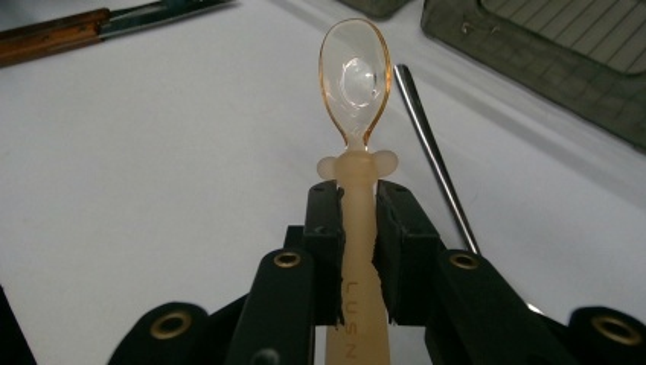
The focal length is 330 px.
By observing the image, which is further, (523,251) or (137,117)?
(137,117)

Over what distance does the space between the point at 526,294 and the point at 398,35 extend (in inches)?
6.65

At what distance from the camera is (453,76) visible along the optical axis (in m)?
0.197

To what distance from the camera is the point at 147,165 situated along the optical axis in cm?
19.1

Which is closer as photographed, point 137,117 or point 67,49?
point 137,117

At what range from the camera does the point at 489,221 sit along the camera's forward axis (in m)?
0.154

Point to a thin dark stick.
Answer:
(427, 145)

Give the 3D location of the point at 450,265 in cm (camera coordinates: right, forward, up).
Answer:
(2.5, 6.5, -1.6)

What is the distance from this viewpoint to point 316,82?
0.207 m

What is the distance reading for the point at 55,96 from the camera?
0.747 feet

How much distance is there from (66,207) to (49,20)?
17.0 cm

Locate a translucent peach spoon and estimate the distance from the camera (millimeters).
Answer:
[354, 78], 108 millimeters

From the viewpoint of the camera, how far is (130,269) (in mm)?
161

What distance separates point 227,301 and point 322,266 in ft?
0.305

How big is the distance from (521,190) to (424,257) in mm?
118

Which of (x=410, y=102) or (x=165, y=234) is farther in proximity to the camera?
(x=410, y=102)

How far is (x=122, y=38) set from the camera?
251 millimetres

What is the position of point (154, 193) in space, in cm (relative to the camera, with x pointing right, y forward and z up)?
(-9.2, 18.1, -0.6)

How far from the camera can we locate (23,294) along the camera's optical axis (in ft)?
0.528
